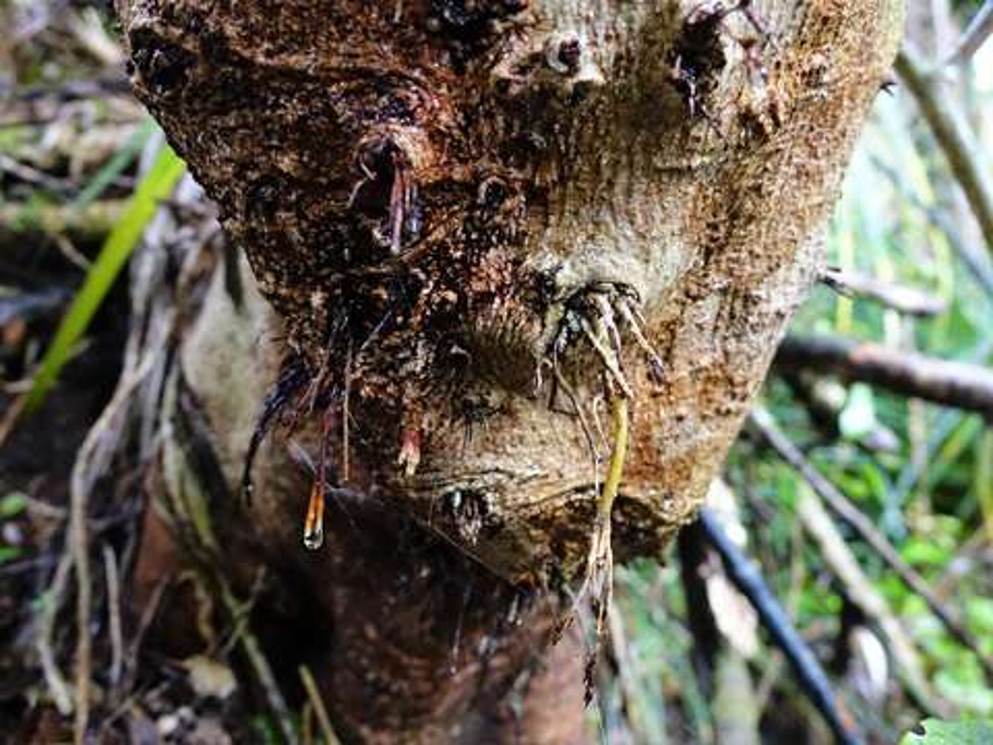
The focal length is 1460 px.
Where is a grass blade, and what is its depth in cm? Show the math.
Pixel: (106, 270)
Edges: (25, 408), (172, 152)
Span in the image = sqrt((172 - 25)^2 + (408 - 152)^2) = 295 px
Physical span ≈ 10.9 cm
Depth = focal length * physical span / span in the image = 1460 * 10.9 / 295 = 53.9 cm
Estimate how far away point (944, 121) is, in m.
0.568
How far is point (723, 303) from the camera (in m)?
0.361
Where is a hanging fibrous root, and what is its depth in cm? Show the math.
Pixel: (619, 392)
Edges: (586, 702), (607, 284)
Span in the image = sqrt((607 - 586)^2 + (702 - 284)^2) = 419 px
Physical span ≈ 9.6 cm
Depth = focal length * physical span / span in the image = 1460 * 9.6 / 419 = 33.5 cm
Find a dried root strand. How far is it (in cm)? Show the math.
Pixel: (600, 541)
Edges: (588, 702), (621, 396)
Span in the image = sqrt((621 - 588)^2 + (702 - 396)^2) = 308 px
Physical span ≈ 7.3 cm
Depth = focal length * physical span / span in the image = 1460 * 7.3 / 308 = 34.6 cm
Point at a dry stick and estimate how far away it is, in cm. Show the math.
Pixel: (865, 597)
Edges: (801, 495), (944, 714)
Span in the image = sqrt((944 - 801)^2 + (714 - 495)^2) = 262 px
Physical span ≈ 12.7 cm
Depth = focal length * physical span / span in the image = 1460 * 12.7 / 262 = 70.8 cm
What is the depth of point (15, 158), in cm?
66.1
